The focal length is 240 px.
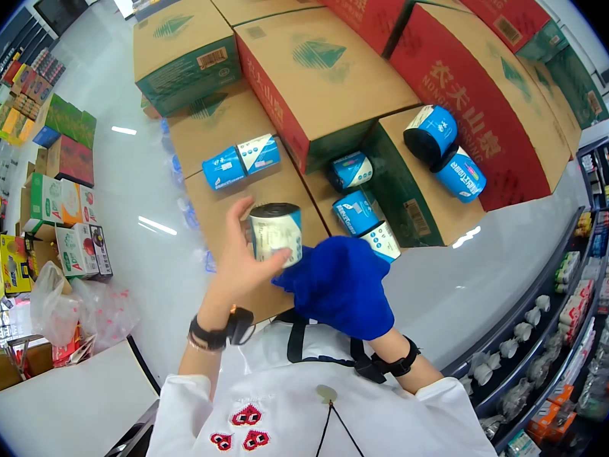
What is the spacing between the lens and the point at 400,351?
306mm

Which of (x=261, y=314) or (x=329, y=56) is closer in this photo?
(x=329, y=56)

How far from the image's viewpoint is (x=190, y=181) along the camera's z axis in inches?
20.50

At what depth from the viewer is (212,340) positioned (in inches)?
12.04

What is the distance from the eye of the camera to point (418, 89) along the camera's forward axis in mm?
384

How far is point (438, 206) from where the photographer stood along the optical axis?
1.209ft

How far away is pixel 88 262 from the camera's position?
106.0 centimetres

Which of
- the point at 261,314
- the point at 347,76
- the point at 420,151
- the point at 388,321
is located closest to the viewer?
the point at 388,321

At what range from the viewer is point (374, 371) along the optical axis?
329mm

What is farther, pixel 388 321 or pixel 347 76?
pixel 347 76

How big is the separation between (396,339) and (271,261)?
8.88 inches

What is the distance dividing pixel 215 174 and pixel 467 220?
523 millimetres

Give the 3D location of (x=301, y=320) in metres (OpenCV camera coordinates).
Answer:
(-0.007, 0.214, 0.518)

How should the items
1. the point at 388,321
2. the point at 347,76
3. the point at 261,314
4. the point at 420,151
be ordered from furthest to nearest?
the point at 261,314, the point at 347,76, the point at 420,151, the point at 388,321

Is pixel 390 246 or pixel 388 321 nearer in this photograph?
pixel 388 321

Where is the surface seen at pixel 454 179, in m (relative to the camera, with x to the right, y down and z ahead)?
(0.251, -0.083, 0.327)

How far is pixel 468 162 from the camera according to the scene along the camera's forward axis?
0.306 m

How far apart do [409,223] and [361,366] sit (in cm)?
29.8

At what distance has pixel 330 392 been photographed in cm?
25.5

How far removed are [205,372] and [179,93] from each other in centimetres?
64.9

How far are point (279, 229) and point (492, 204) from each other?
1.348 feet

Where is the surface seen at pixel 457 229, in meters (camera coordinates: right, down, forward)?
(0.283, 0.001, 0.368)

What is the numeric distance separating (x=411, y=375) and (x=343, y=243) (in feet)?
0.813
